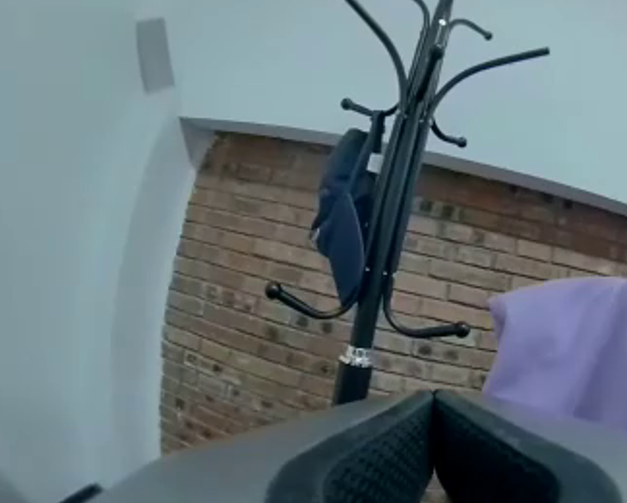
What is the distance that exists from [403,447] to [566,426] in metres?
0.05

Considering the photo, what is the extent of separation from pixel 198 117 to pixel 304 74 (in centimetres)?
34.6

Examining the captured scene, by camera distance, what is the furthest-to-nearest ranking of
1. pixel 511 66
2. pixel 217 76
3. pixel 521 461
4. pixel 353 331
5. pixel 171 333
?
pixel 171 333 > pixel 217 76 > pixel 511 66 > pixel 353 331 > pixel 521 461

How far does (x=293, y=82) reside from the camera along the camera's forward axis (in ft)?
2.58

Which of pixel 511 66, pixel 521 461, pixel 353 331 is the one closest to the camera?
pixel 521 461

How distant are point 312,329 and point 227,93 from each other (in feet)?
2.41

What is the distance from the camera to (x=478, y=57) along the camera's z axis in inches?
24.69

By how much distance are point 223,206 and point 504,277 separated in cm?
90.0

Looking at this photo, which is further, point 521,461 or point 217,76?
point 217,76

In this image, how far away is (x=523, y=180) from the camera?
1.994ft

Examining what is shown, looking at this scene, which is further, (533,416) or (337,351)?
(337,351)

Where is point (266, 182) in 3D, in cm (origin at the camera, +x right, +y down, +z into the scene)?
(-15.4, -21.5, 95.7)

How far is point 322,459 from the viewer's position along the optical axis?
0.208 ft

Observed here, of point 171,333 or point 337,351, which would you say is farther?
point 171,333

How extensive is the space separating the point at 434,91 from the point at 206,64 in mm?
824

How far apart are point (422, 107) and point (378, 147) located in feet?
0.30

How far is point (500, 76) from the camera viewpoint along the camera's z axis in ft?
1.97

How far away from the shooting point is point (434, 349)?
729 mm

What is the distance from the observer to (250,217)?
3.149 ft

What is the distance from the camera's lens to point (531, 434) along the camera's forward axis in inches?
2.12

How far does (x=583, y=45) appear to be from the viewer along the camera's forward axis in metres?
0.51

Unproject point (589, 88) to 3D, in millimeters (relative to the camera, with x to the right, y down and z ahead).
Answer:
(721, -486, 504)

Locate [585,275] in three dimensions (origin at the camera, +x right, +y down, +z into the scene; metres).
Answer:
(0.768, 0.074, 0.594)
